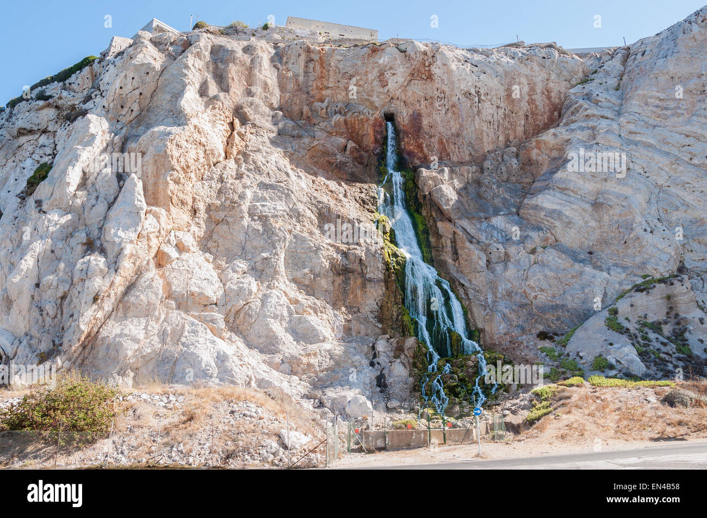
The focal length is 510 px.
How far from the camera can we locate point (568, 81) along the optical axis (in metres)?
38.6

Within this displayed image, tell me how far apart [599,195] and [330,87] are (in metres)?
19.8

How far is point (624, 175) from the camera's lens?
3234cm

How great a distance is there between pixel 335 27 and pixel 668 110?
27.9m

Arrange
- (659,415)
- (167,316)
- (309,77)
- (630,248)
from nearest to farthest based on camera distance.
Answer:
(659,415)
(167,316)
(630,248)
(309,77)

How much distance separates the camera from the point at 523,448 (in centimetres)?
1758

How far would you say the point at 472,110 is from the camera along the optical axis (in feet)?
124

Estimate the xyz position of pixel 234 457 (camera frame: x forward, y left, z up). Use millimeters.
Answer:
(15977, 3751, -6283)

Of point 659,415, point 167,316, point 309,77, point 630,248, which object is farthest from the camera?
point 309,77

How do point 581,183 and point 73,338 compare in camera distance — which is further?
point 581,183

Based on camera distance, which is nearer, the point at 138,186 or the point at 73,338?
the point at 73,338

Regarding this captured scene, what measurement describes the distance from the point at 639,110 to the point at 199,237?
1182 inches

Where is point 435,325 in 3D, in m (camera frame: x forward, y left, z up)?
(28.47, -4.60, -3.76)

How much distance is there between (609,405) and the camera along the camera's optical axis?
65.8ft

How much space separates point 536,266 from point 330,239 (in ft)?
42.2

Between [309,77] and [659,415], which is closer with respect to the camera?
[659,415]

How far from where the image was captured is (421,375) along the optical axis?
2525cm

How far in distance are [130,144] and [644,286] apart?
2936 cm

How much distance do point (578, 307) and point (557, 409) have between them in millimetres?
10188

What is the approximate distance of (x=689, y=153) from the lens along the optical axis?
3269 centimetres

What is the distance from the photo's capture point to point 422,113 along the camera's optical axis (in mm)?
37375

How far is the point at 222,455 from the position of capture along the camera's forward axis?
16109mm

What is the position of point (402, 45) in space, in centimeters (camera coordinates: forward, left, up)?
(3788, -364, 1595)
